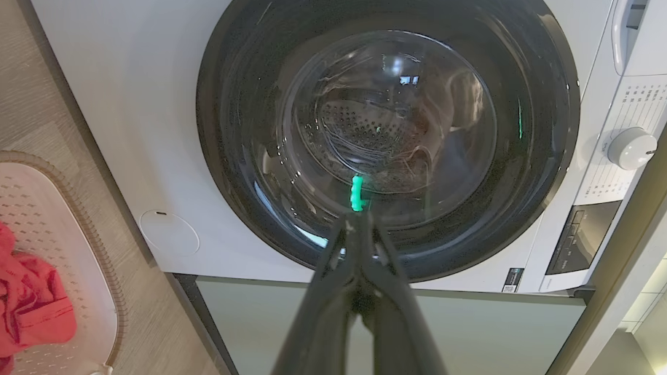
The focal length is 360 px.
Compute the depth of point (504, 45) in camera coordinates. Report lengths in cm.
35 cm
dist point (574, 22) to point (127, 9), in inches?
20 in
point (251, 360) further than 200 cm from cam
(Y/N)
N
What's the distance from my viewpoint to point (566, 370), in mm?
709 mm
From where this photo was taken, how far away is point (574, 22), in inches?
13 in
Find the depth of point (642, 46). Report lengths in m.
0.34 m
